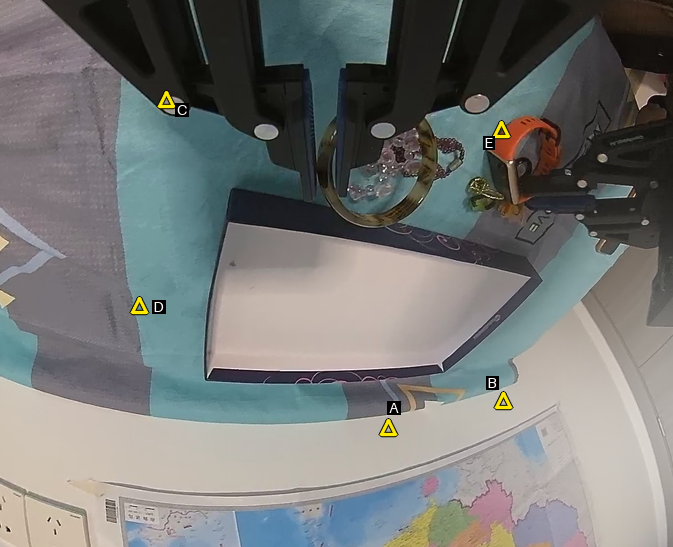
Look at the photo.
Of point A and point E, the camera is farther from point A.
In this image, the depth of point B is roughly 54 centimeters.
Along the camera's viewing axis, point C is 6 centimeters out.
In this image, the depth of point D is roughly 21 centimeters.
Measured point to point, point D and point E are 30 centimeters apart.
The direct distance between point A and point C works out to 46 centimeters.
